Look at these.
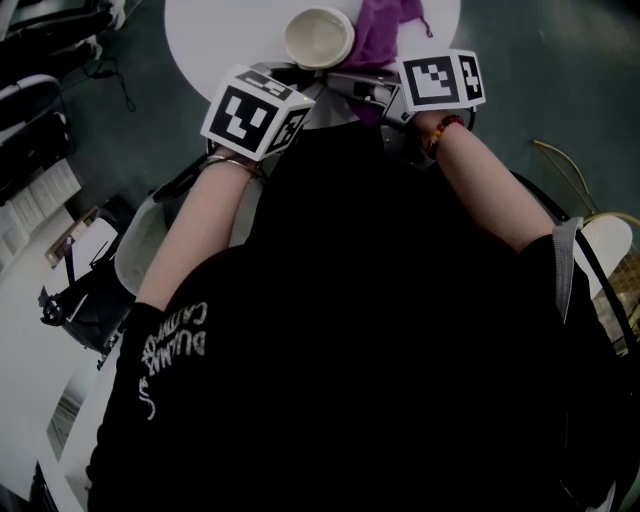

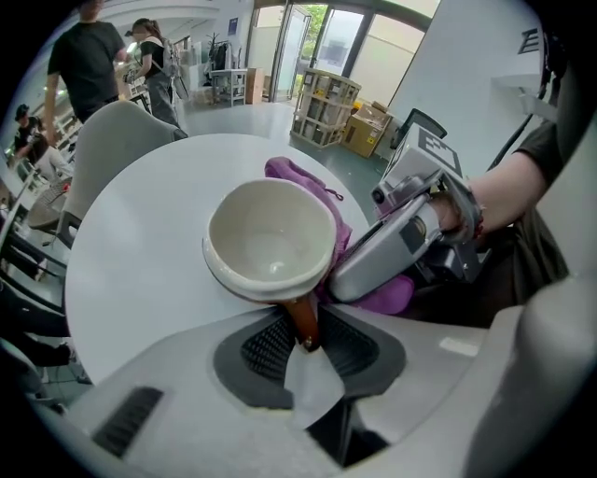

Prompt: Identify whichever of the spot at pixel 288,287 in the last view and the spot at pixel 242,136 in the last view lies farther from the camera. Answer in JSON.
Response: {"answer": "spot at pixel 242,136 in the last view"}

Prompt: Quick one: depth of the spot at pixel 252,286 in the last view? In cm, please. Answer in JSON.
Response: {"answer_cm": 6.4}

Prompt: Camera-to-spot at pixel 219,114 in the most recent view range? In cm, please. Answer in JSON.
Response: {"answer_cm": 179.5}

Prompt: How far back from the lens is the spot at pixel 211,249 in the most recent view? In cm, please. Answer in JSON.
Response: {"answer_cm": 6.7}

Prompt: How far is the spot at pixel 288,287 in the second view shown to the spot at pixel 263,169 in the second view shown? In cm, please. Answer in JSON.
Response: {"answer_cm": 21.9}

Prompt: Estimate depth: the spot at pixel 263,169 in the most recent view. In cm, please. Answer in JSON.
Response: {"answer_cm": 22.7}

